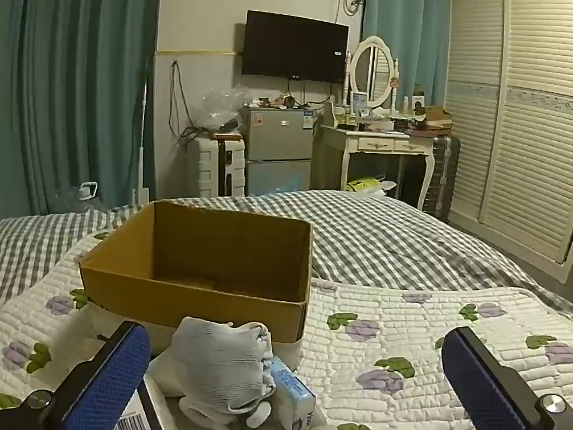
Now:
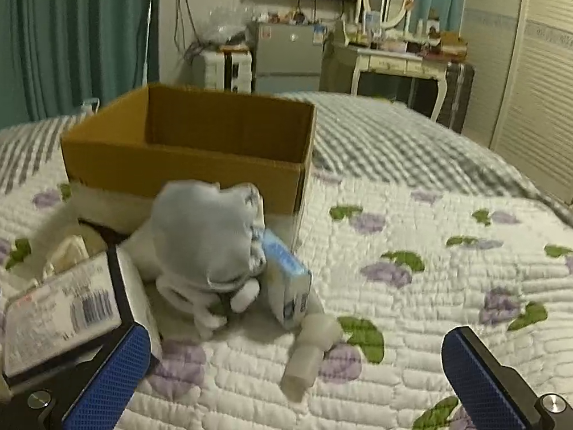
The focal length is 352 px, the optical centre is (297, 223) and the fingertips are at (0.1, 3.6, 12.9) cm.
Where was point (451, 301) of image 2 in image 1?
[439, 402]
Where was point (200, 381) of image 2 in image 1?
out of view
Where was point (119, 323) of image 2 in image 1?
out of view
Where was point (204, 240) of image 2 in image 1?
[224, 376]
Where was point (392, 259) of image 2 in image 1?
[385, 366]
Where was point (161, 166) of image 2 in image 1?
[176, 298]
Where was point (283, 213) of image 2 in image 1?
[288, 341]
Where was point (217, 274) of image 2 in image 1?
[236, 402]
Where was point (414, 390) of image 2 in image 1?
out of view
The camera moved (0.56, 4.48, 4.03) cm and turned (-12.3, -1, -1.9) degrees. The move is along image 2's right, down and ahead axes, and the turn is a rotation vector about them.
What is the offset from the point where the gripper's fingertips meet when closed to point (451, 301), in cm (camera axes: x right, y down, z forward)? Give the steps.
Same point in image 1: (439, 402)
Lens distortion: too large to triangulate
Depth by eye: about 27.3 cm
Right of the camera: about 13.1 cm
Down from the camera: about 6.6 cm
From the fingertips = (right, down, depth) - fingertips = (13.1, 6.6, 27.3) - (0.1, 3.6, 12.9) = (13.0, 3.0, 14.4) cm
Would closing now pinch that exact spot? no
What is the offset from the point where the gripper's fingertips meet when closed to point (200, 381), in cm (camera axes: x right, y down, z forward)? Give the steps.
Same point in image 1: out of view, so can't triangulate
Depth by eye: about 20.3 cm
Right of the camera: about -6.2 cm
Down from the camera: about 10.1 cm
From the fingertips = (right, down, depth) - fingertips = (-6.2, 10.1, 20.3) - (0.1, 3.6, 12.9) = (-6.3, 6.5, 7.4) cm
Would closing now pinch that exact spot? no
